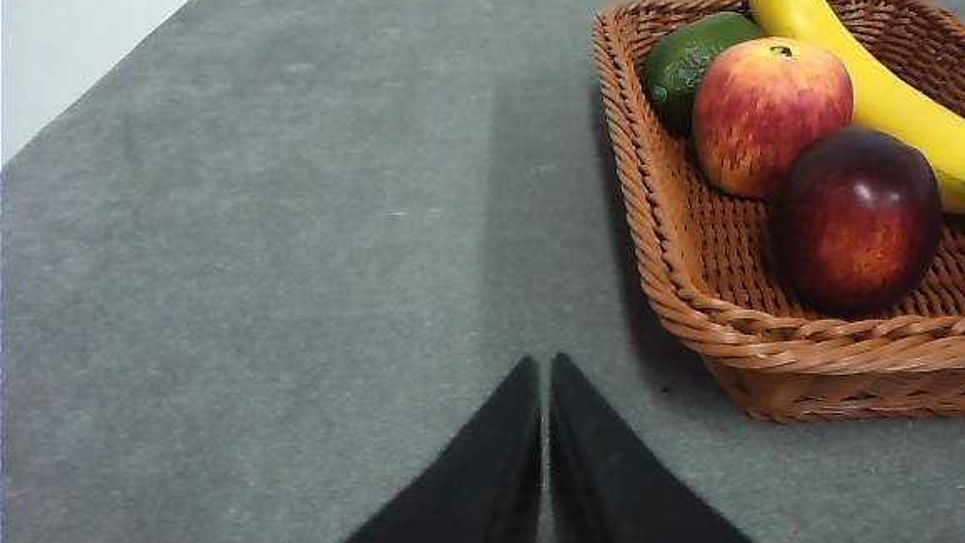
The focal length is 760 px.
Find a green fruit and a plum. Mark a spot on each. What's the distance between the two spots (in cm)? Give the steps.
Green fruit: at (692, 64), depth ≈ 38.5 cm
Plum: at (854, 220), depth ≈ 26.5 cm
Gap in the image plane ≈ 8.3 cm
Depth gap = 38.5 − 26.5 = 12.0 cm
Straight-line distance = √(gap in the image plane² + depth gap²) = √(8.3² + 12.0²) = 14.6 cm
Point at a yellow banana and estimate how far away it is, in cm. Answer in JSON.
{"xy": [867, 79], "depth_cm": 36.7}
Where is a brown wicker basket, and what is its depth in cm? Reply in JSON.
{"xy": [784, 347], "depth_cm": 21.2}
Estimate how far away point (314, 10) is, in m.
0.64
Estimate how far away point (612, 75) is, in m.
0.36
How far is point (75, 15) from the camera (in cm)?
70.5
